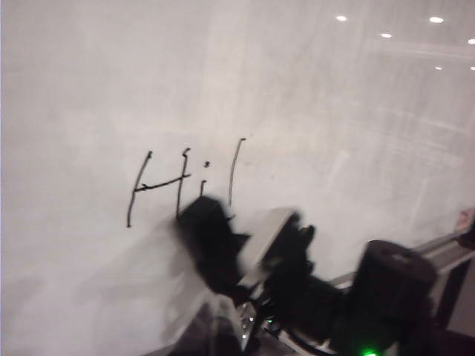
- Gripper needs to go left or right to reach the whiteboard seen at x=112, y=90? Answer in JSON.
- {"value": "left"}
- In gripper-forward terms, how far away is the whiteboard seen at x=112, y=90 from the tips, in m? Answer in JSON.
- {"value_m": 0.224}
